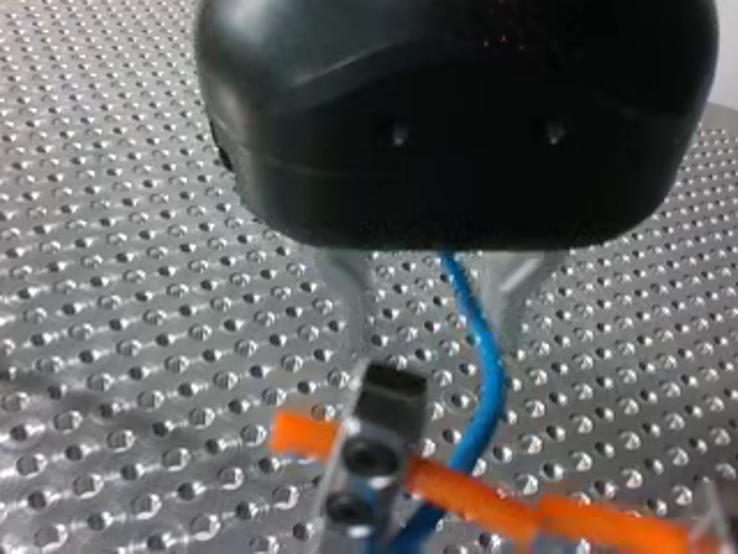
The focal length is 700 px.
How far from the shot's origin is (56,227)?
0.33 meters

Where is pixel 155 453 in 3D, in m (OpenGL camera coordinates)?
(-0.073, -0.061, -0.241)

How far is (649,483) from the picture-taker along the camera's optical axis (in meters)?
0.27

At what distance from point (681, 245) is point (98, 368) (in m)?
0.33

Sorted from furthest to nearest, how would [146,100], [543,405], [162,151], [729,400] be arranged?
[146,100] → [162,151] → [729,400] → [543,405]

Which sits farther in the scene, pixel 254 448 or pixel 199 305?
pixel 199 305

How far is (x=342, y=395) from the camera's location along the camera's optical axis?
278mm

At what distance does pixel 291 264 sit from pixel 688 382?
0.20 metres

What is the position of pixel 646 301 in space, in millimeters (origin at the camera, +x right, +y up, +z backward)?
(147, -13, -369)

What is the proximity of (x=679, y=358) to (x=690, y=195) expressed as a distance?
0.619ft

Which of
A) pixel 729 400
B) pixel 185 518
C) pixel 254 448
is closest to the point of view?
pixel 185 518

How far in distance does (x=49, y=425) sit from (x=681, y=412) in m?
0.26

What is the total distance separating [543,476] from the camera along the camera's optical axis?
0.26 metres

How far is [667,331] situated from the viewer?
13.83 inches

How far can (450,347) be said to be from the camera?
0.31 meters

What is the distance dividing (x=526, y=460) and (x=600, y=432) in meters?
0.04

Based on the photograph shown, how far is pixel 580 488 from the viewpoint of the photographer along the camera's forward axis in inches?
10.33

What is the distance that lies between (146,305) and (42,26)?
0.30 m

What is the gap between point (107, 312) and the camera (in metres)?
0.29

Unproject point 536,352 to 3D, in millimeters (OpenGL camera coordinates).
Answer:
(78, -35, -325)

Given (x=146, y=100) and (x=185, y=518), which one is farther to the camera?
(x=146, y=100)

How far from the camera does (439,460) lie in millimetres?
260

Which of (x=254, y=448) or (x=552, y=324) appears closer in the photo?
(x=254, y=448)
